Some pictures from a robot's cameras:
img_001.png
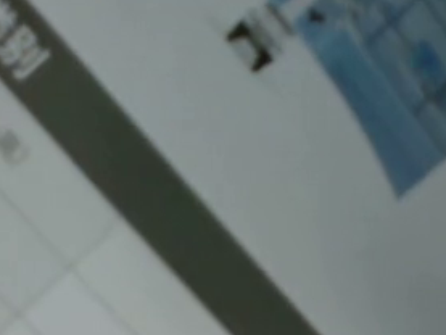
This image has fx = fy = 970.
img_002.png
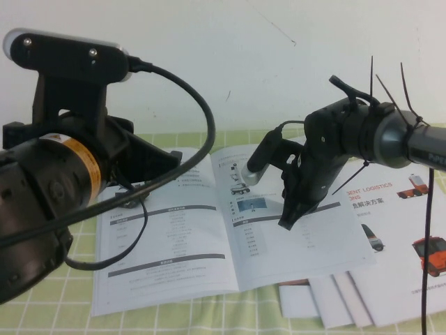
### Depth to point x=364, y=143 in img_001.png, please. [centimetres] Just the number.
11.0

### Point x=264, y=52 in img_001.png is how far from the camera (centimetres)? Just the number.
10.8

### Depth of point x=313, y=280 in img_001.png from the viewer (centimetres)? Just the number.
11.0

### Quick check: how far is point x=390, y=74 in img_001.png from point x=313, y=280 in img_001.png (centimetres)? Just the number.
2.4

